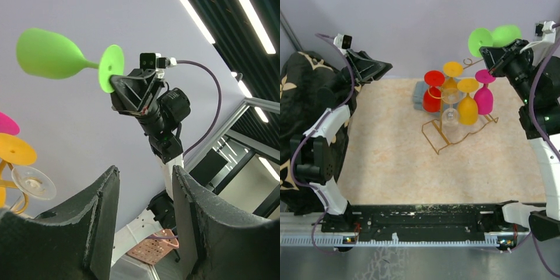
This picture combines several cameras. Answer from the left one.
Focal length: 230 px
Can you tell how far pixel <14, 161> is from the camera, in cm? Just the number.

33.8

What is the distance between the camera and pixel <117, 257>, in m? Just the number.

0.644

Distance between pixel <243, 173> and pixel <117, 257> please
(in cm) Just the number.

422.3

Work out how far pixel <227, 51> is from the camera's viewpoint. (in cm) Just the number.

309.2

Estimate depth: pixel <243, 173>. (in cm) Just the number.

431.9

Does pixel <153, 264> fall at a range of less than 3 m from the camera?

yes

